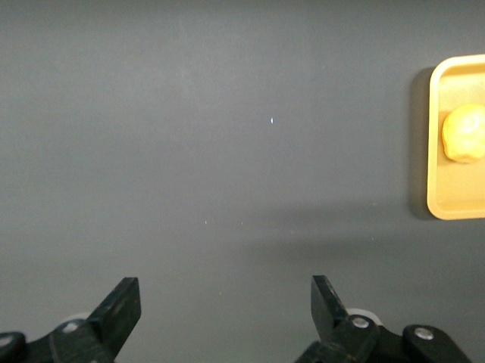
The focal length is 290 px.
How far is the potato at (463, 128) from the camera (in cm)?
46.3
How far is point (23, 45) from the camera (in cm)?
50.3
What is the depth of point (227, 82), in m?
0.50
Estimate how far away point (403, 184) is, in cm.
51.5
